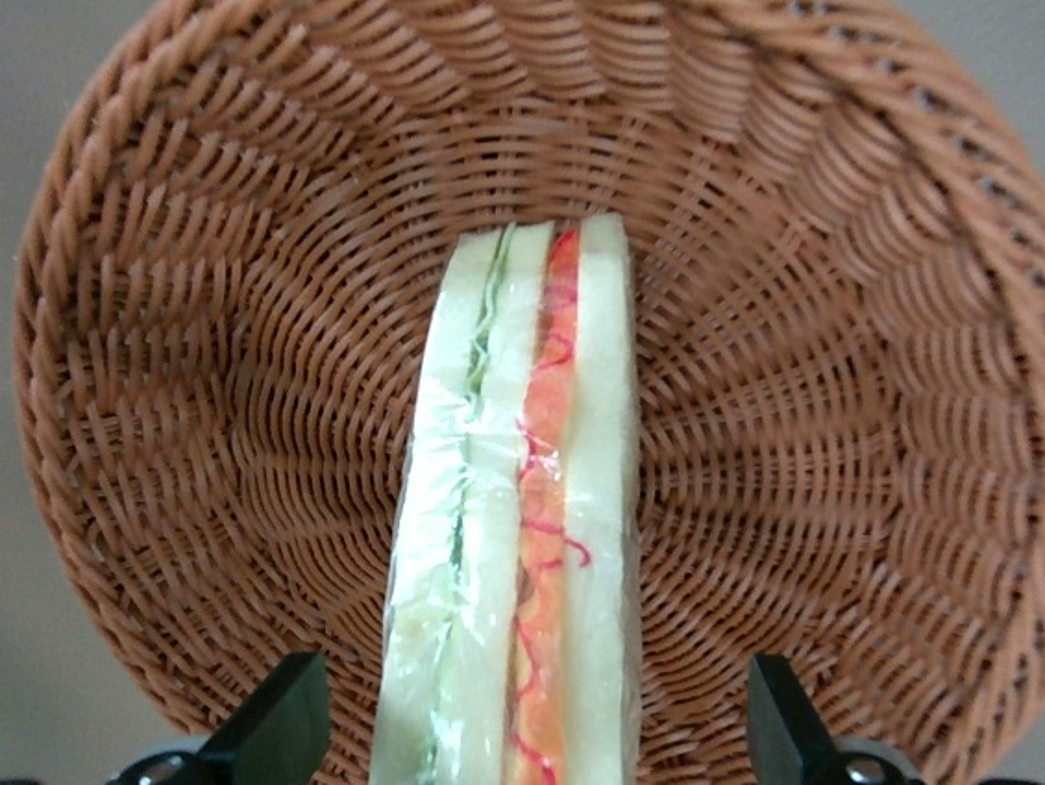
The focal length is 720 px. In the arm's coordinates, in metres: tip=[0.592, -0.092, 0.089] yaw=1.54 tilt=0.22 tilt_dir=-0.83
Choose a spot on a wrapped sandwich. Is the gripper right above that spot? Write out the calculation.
Wrapped sandwich: pixel (516, 591)
Spot straight below the gripper: (543, 663)
Error right in the image ≈ -0.002 m
Error up in the image ≈ 0.025 m
Image right, in the arm's axes = (cos(yaw), sin(yaw)) = (cos(1.54), sin(1.54)) = (0.031, 1.000)
Image up, in the arm's axes = (-sin(yaw), cos(yaw)) = (-1.000, 0.031)
Move = error right × image right + error up × image up = -0.002 × (0.031, 1.000) + 0.025 × (-1.000, 0.031) = (-0.025, -0.001) m
Target = tip + move = (0.592, -0.092) + (-0.025, -0.001) = (0.567, -0.093) m
Length of the move = √((-0.025)² + (-0.001)²) = 0.025 m
Lined up (within 0.02 m)? 0.025 ≥ 0.02, so no
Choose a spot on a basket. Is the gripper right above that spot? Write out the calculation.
Basket: pixel (888, 408)
Spot straight below the gripper: (543, 663)
Error right in the image ≈ 0.088 m
Error up in the image ≈ 0.042 m
Image right, in the arm's axes = (cos(yaw), sin(yaw)) = (cos(1.54), sin(1.54)) = (0.031, 1.000)
Image up, in the arm's axes = (-sin(yaw), cos(yaw)) = (-1.000, 0.031)
Move = error right × image right + error up × image up = 0.088 × (0.031, 1.000) + 0.042 × (-1.000, 0.031) = (-0.039, 0.089) m
Target = tip + move = (0.592, -0.092) + (-0.039, 0.089) = (0.553, -0.003) m
Length of the move = √((-0.039)² + 0.089²) = 0.097 m
Lined up (within 0.02 m)? 0.097 ≥ 0.02, so no
